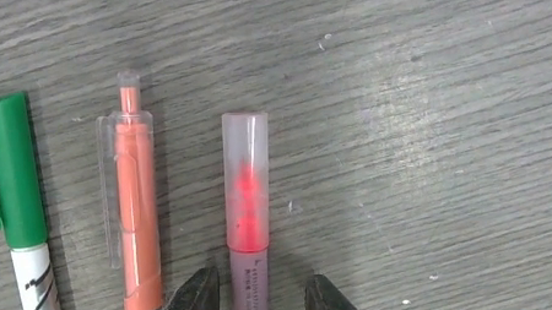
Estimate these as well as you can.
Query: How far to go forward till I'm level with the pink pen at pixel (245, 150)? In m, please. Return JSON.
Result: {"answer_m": 0.016}
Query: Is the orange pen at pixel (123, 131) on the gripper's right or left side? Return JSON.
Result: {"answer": "left"}
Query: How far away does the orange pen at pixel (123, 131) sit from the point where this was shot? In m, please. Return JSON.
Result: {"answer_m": 0.128}
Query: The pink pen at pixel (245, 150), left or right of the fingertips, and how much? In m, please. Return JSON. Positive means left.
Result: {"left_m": 0.003}
